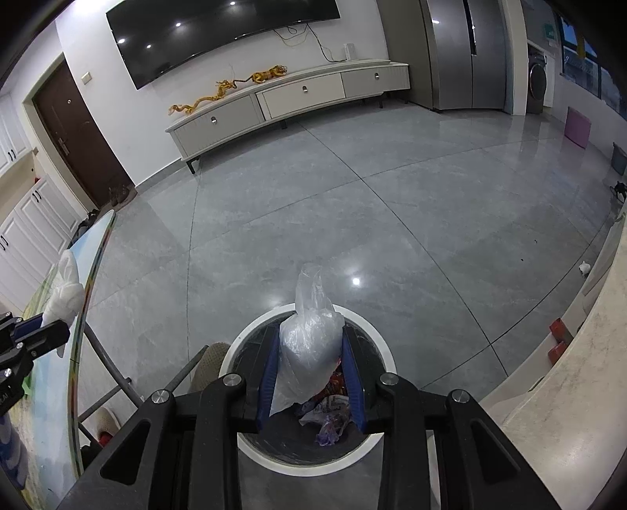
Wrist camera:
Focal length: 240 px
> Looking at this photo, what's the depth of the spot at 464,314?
roughly 21.3 inches
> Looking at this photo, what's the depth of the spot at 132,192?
roughly 72.3 inches
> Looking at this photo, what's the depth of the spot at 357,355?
roughly 3.9 inches
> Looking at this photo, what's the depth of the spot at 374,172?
roughly 38.7 inches
